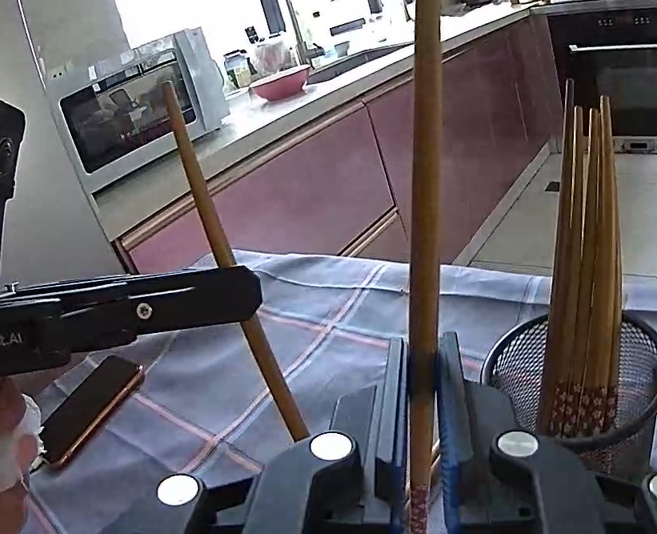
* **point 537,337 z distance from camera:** 0.234 meters
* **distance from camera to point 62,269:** 0.637 meters
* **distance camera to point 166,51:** 0.950 meters
